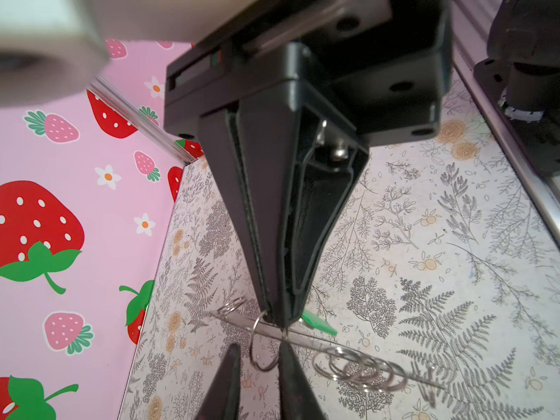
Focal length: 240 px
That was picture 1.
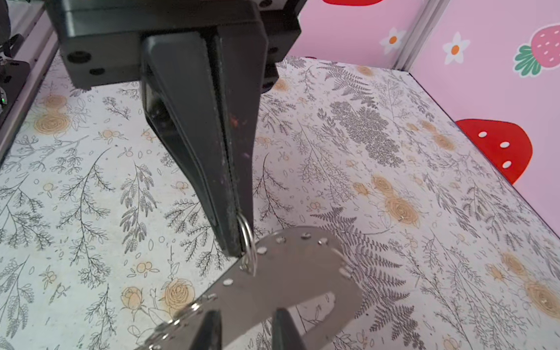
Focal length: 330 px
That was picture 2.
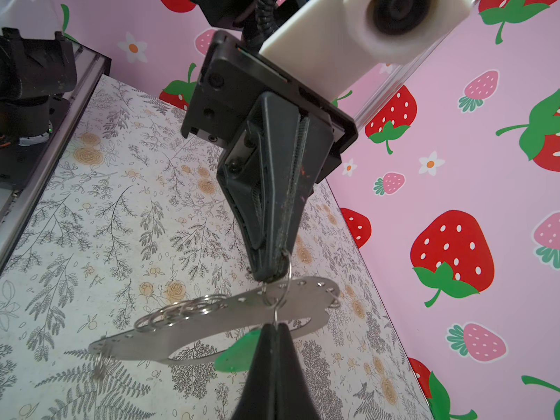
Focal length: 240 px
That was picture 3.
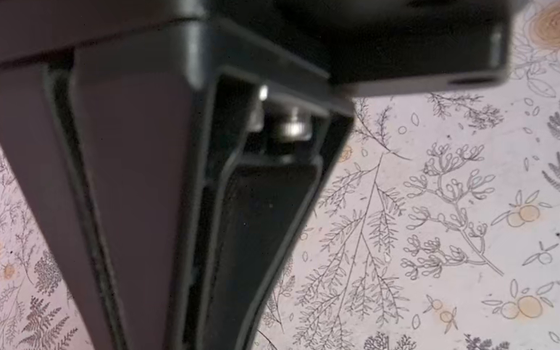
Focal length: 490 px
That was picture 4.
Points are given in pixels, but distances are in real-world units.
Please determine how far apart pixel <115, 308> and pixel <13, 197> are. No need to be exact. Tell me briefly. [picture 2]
Around 15 centimeters, point to point.

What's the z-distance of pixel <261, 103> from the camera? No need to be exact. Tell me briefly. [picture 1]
Roughly 7 centimeters.

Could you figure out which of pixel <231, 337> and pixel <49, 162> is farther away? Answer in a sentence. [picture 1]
The more distant is pixel <49, 162>.

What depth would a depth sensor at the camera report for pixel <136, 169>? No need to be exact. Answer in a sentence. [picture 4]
The camera is 7 centimeters from pixel <136, 169>.

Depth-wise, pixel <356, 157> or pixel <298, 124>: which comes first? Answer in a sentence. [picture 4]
The closer one is pixel <298, 124>.

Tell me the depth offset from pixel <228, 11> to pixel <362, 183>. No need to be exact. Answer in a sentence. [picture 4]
Pixel <362, 183> is farther by 36 centimeters.

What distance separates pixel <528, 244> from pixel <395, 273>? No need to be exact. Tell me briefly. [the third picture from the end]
Roughly 23 centimeters in a straight line.

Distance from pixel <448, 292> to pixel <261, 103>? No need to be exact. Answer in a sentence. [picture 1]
They're about 32 centimeters apart.

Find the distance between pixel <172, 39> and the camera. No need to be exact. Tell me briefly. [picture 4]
Depth: 6 centimeters.

